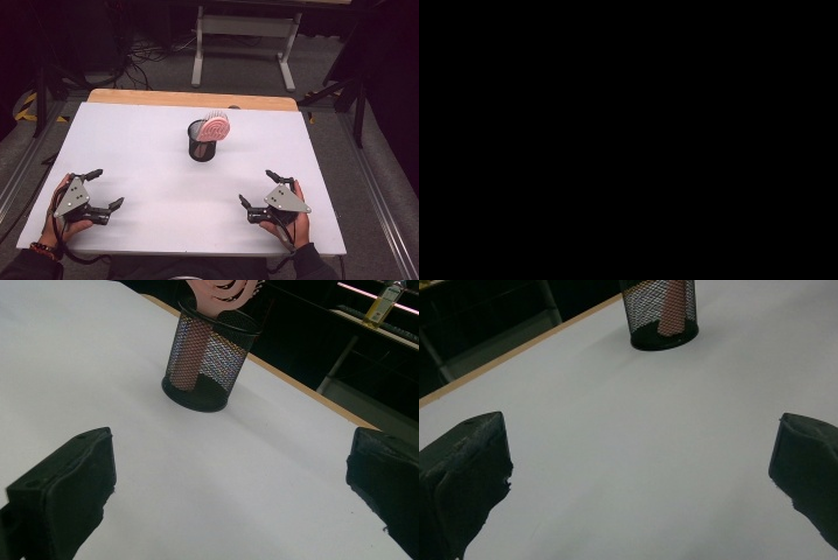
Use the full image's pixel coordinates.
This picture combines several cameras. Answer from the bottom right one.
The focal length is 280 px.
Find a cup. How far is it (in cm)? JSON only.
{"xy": [662, 312], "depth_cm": 29.6}
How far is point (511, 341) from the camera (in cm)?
173.6
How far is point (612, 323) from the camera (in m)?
0.439
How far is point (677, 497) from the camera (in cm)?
16.1
